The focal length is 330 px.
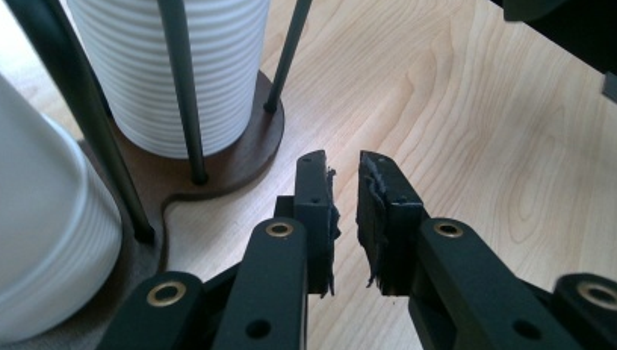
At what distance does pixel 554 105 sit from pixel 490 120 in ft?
0.30

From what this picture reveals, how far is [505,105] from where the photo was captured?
0.951ft

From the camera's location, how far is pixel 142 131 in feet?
0.52

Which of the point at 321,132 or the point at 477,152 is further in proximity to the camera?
the point at 477,152

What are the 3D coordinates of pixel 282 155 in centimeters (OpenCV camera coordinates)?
(-1.7, -1.2, 20.6)

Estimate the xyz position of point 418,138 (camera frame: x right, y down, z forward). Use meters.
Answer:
(0.081, -0.027, 0.243)

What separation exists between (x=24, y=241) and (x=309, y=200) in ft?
0.26

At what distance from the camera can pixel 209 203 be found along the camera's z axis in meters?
0.18

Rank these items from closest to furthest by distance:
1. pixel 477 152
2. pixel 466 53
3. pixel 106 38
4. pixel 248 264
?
pixel 248 264, pixel 106 38, pixel 477 152, pixel 466 53

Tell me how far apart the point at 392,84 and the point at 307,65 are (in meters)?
0.07

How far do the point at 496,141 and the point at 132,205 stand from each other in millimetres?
263

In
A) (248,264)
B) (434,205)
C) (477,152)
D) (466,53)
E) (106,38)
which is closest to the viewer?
(248,264)

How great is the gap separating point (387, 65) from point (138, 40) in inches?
8.25

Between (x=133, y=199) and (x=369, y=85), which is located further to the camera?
(x=369, y=85)

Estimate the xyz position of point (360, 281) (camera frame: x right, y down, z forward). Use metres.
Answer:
(0.029, 0.058, 0.180)

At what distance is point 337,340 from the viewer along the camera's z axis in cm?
16.3

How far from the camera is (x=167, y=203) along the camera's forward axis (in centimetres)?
16.8

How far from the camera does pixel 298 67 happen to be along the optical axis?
0.806ft

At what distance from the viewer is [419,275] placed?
3.02 inches

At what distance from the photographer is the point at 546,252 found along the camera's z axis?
0.22 m

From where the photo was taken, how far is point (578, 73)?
34.9 centimetres

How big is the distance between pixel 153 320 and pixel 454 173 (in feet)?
0.74

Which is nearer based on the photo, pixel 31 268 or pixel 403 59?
pixel 31 268
